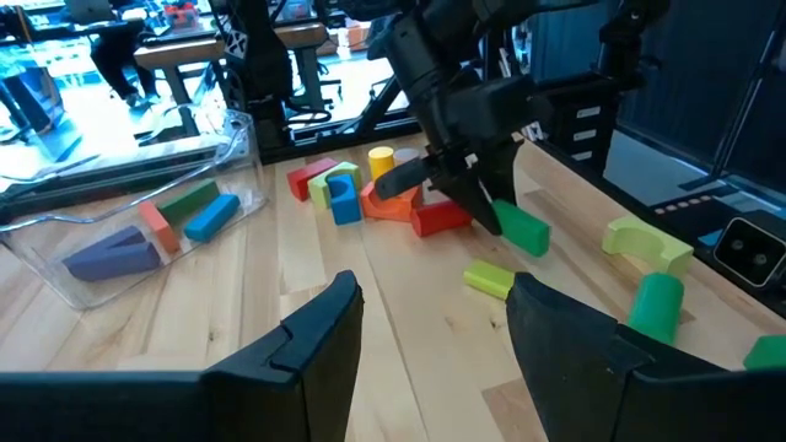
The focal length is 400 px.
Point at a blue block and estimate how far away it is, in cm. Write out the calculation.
Pixel: (209, 221)
Edges: (191, 238), (234, 195)
Span in the image = √((234 − 191)² + (238 − 195)²) = 61 px
Actual span ≈ 7.3 cm
Depth = focal length × actual span ÷ span in the image = 400 × 7.3 ÷ 61 = 47.9 cm
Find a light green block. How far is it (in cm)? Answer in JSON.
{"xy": [634, 238], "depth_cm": 34.6}
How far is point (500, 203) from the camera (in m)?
0.366
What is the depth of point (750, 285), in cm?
30.4
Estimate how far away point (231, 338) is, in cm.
33.0
